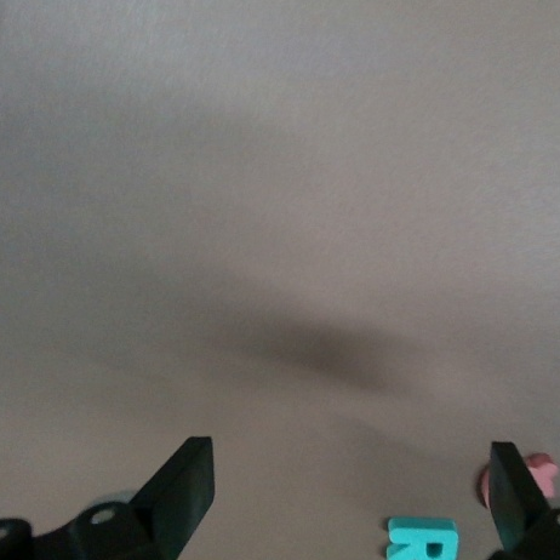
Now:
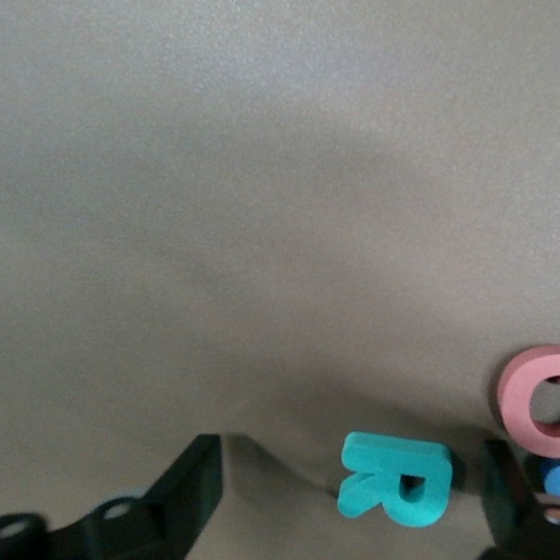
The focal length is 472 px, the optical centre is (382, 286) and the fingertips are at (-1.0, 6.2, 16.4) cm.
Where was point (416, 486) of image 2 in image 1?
[437, 549]
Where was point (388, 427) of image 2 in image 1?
[416, 511]
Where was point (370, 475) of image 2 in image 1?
[407, 545]
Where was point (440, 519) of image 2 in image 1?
out of view
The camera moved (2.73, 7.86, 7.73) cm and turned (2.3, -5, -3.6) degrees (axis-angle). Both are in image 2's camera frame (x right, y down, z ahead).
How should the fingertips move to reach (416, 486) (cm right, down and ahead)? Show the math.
Same point in image 1: (437, 549)
Lens distortion: small
Corrected for the turn = (437, 549) rotated by (-2.3, 5, 3.6) degrees = (463, 582)
Disparity in y = 582 - 486 = 96 px
Pixels from centre = 582 - 286 = 296 px
Depth = (focal length * move down - pixels from centre * move ahead) / disparity = (472 * 7.86 - 296 * 7.73) / 96 = (3709.92 - 2288.08) / 96 = 1421.84 / 96 = 14.8 cm
Right of the camera = (x - centre x) * depth / focal length = (416 - 382) * 14.8 / 472 = 1.1 cm
Down from the camera = (y - centre y) * depth / focal length = (486 - 286) * 14.8 / 472 = 6.3 cm
Offset = (right, down, depth) - fingertips = (1.1, 6.3, 14.8) - (-1.0, 6.2, 16.4) = (2.1, 0.1, -1.6) cm
Between the fingers? maybe
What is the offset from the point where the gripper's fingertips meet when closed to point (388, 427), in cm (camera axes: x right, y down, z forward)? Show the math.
Same point in image 1: (416, 511)
Lens distortion: small
Corrected for the turn = (416, 511) rotated by (-2.3, 5, 3.6) degrees = (444, 540)
Disparity in y = 540 - 427 = 113 px
Pixels from centre = 540 - 286 = 254 px
Depth = (focal length * move down - pixels from centre * move ahead) / disparity = (472 * 7.86 - 254 * 7.73) / 113 = (3709.92 - 1963.42) / 113 = 1746.5 / 113 = 15.5 cm
Right of the camera = (x - centre x) * depth / focal length = (388 - 382) * 15.5 / 472 = 0.2 cm
Down from the camera = (y - centre y) * depth / focal length = (427 - 286) * 15.5 / 472 = 4.6 cm
Offset = (right, down, depth) - fingertips = (0.2, 4.6, 15.5) - (-1.0, 6.2, 16.4) = (1.2, -1.6, -0.9) cm
Between the fingers? maybe
